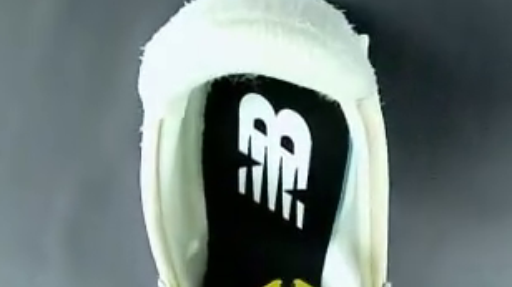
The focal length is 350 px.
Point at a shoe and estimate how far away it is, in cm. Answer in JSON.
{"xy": [266, 181], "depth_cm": 14.4}
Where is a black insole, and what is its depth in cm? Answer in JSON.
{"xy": [273, 136], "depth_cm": 13.7}
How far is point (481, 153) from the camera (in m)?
0.18
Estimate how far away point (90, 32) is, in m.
0.16
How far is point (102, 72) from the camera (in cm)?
16.3
